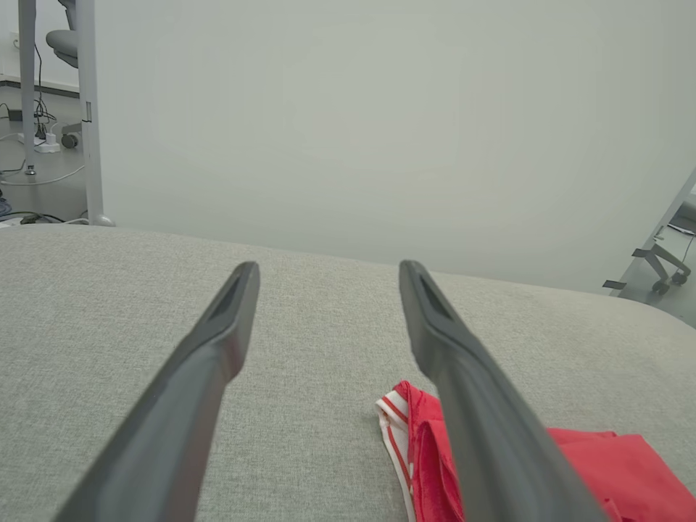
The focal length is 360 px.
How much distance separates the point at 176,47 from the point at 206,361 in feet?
2.077

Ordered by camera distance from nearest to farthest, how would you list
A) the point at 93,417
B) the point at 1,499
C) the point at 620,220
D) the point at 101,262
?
the point at 1,499 < the point at 93,417 < the point at 101,262 < the point at 620,220

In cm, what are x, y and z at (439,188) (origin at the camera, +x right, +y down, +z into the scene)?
(18.0, -14.5, 71.7)

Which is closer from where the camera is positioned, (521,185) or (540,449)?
(540,449)

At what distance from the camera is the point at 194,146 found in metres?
0.612

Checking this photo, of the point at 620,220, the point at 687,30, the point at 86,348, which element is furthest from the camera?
the point at 620,220

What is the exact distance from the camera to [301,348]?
30.8cm

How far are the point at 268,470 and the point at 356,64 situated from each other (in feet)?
1.934

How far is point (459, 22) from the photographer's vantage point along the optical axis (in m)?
0.574

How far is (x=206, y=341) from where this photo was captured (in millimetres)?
75

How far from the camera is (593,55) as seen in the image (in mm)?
632

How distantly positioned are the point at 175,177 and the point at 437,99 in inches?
19.63

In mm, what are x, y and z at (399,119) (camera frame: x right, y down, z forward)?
(92, -255, 638)

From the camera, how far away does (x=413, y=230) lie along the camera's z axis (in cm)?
75.5

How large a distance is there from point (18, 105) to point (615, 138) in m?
2.881

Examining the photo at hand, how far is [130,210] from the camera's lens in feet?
2.156

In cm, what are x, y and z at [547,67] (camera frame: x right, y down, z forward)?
(34.7, -33.9, 63.0)

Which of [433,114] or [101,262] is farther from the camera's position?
[433,114]

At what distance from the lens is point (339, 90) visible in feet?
1.968

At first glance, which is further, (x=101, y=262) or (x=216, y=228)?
(x=216, y=228)

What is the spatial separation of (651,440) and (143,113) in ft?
2.577

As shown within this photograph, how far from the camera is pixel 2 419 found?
19.5 centimetres

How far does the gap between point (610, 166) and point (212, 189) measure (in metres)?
0.799
